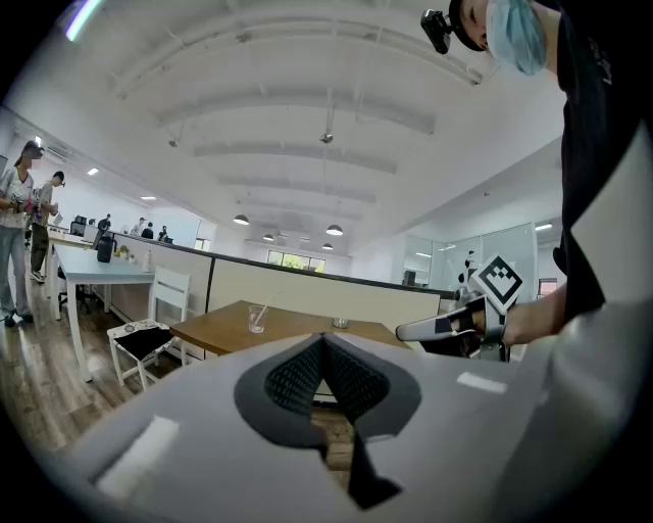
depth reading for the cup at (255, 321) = 1.9 ft
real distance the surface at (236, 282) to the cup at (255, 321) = 1.8 ft
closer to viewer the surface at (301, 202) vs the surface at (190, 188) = the surface at (190, 188)
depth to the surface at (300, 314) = 3.2 ft
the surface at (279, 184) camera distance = 14.0 ft
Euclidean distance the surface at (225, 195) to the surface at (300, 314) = 18.2 ft
